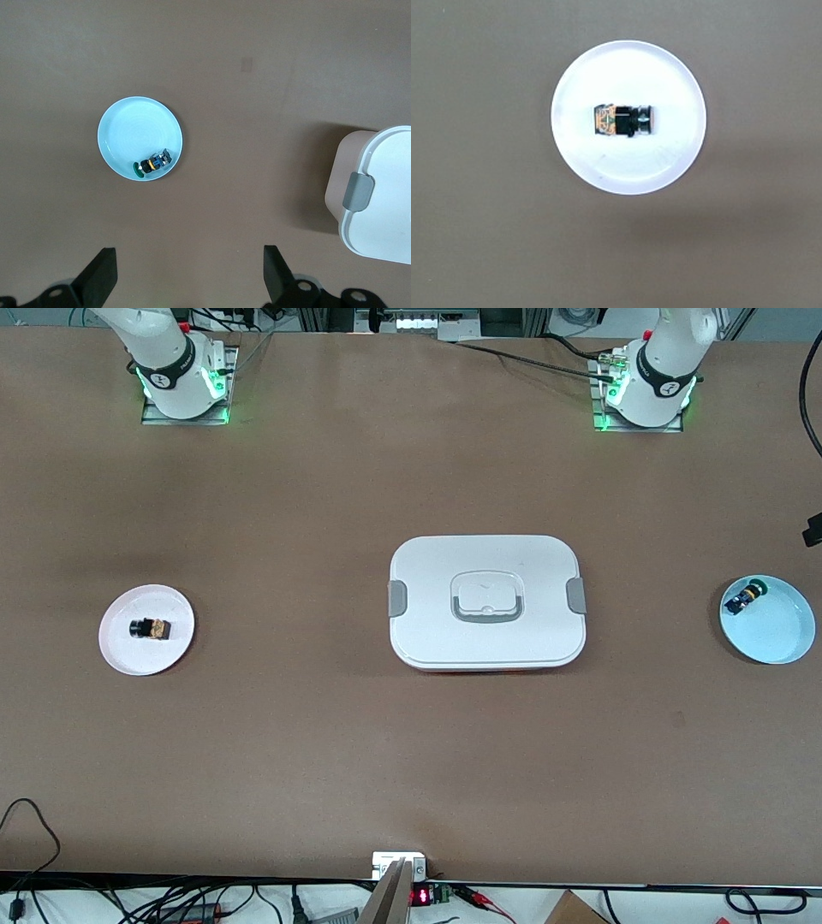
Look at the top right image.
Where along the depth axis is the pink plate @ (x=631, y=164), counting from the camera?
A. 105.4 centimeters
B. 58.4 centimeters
B. 58.4 centimeters
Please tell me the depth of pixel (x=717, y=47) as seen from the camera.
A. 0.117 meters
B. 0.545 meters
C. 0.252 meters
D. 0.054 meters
B. 0.545 meters
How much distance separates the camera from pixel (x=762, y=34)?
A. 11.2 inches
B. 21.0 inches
B. 21.0 inches
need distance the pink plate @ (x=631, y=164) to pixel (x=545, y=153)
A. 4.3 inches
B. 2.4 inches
A. 4.3 inches
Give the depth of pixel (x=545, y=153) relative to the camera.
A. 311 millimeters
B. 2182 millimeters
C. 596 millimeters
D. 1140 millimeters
C. 596 millimeters
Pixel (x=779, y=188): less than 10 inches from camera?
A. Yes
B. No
B. No
